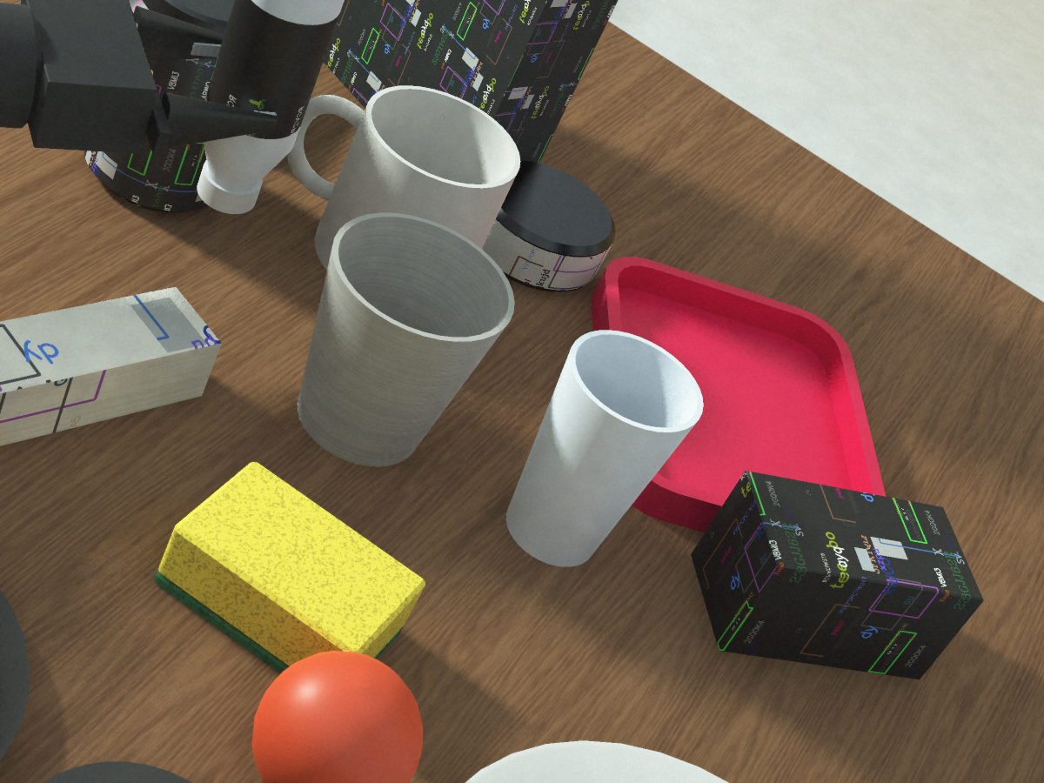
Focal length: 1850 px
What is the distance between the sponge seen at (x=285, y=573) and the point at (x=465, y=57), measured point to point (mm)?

around 399 millimeters

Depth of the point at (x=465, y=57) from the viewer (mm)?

around 1062 millimeters

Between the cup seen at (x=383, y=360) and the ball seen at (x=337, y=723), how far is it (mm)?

around 204 millimeters

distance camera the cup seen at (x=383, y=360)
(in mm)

around 844 millimeters

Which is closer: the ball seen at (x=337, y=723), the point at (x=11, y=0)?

the ball seen at (x=337, y=723)

